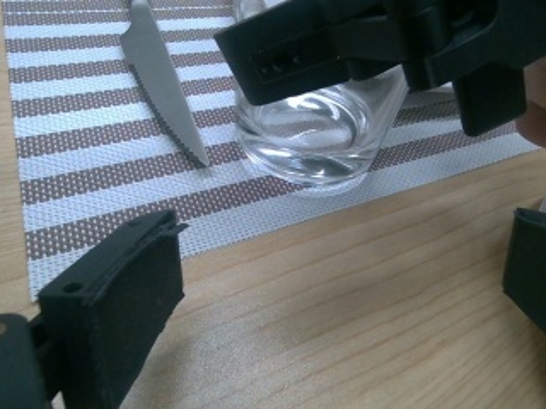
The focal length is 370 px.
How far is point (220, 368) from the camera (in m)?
0.11
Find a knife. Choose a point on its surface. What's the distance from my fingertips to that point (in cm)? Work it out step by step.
Where the fingertips would meet: at (337, 225), depth ≈ 11.2 cm
Knife: at (142, 41), depth ≈ 18.5 cm
Forward = object depth - fingertip depth = 18.5 - 11.2 = 7.3 cm
Right of the fingertips ≈ -9.1 cm
Down from the fingertips ≈ -8.8 cm
Total distance = √(forward² + right² + down²) = √(7.3² + (-9.1)² + (-8.8)²) = 14.6 cm
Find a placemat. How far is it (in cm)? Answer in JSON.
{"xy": [106, 172], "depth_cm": 14.0}
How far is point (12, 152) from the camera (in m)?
0.14
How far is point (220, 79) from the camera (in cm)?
18.7
